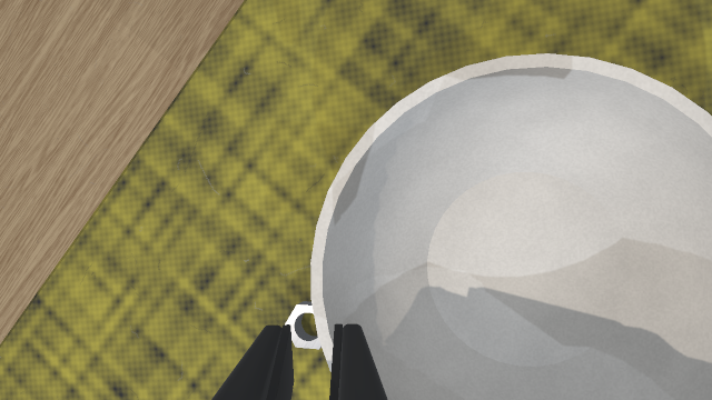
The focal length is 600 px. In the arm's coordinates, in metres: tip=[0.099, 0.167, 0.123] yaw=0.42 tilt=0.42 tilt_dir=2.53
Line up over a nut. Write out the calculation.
Nut: at (298, 330)
Where the gripper would land: (350, 323)
Offset right in the image ≈ -0.022 m
Offset up in the image ≈ -0.007 m
Image right, in the arm's axes = (cos(yaw), sin(yaw)) = (cos(0.42), sin(0.42)) = (0.913, 0.408)
Image up, in the arm's axes = (-sin(yaw), cos(yaw)) = (-0.408, 0.913)
Move = offset right · image right + offset up · image up = -0.022 · (0.913, 0.408) + (-0.007) · (-0.408, 0.913) = (-0.017, -0.015) m
Target = tip + move = (0.099, 0.167) + (-0.017, -0.015) = (0.082, 0.152) m
Distance to move = √((-0.017)² + (-0.015)²) = 0.023 m
Already lined up (within 0.02 m)? 0.023 ≥ 0.02, so no
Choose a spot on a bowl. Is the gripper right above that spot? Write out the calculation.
Bowl: at (526, 237)
Where the gripper would land: (350, 323)
Offset right in the image ≈ 0.046 m
Offset up in the image ≈ 0.021 m
Image right, in the arm's axes = (cos(yaw), sin(yaw)) = (cos(0.42), sin(0.42)) = (0.913, 0.408)
Image up, in the arm's axes = (-sin(yaw), cos(yaw)) = (-0.408, 0.913)
Move = offset right · image right + offset up · image up = 0.046 · (0.913, 0.408) + 0.021 · (-0.408, 0.913) = (0.033, 0.038) m
Target = tip + move = (0.099, 0.167) + (0.033, 0.038) = (0.132, 0.205) m
Distance to move = √(0.033² + 0.038²) = 0.050 m
Lined up (within 0.02 m)? 0.050 ≥ 0.02, so no
